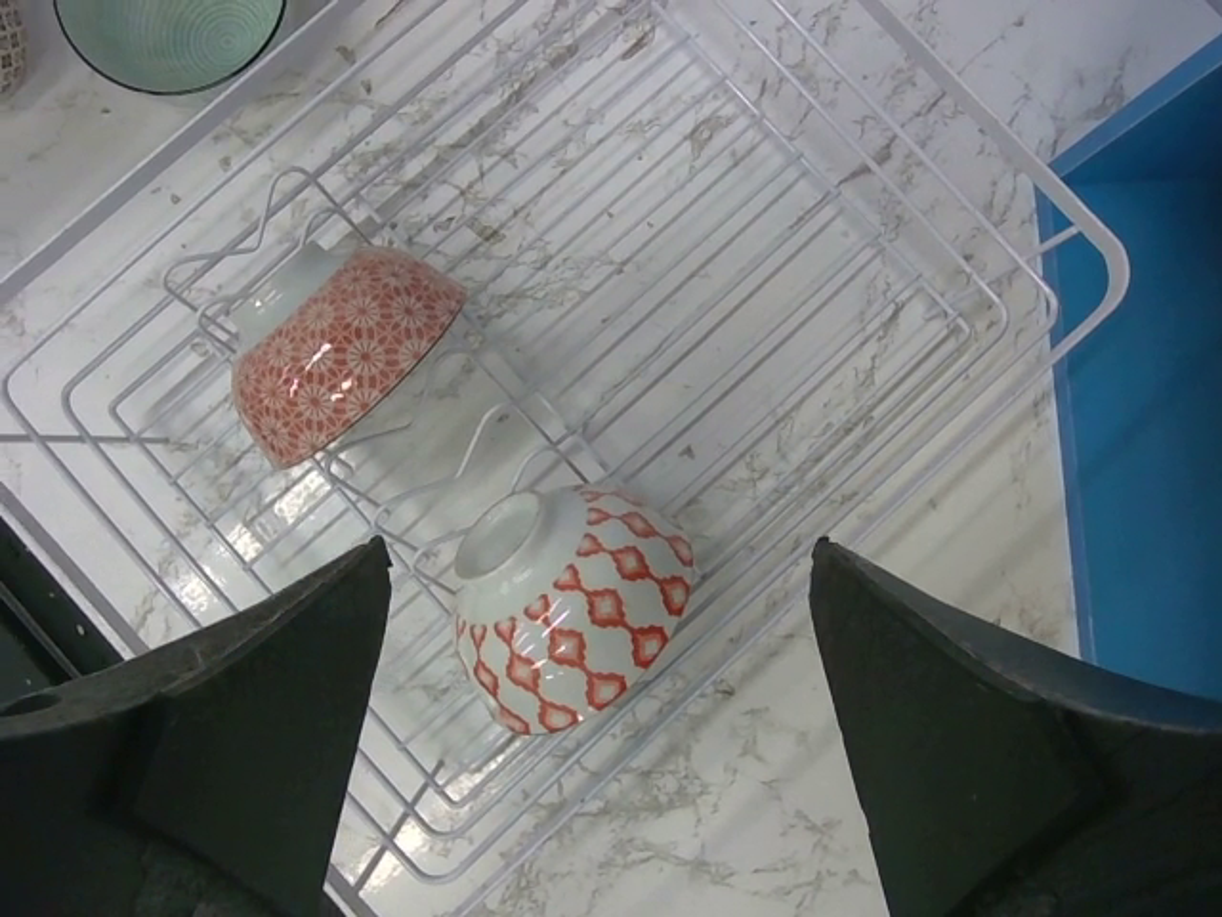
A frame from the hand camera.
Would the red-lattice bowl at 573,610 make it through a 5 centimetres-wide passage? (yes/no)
No.
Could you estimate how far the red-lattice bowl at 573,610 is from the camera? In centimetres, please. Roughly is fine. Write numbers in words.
Twenty-eight centimetres.
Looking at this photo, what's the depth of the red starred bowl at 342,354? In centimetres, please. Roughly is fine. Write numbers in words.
Twenty-eight centimetres.
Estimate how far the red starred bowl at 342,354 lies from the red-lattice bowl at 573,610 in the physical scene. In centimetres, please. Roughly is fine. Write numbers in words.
Thirteen centimetres.
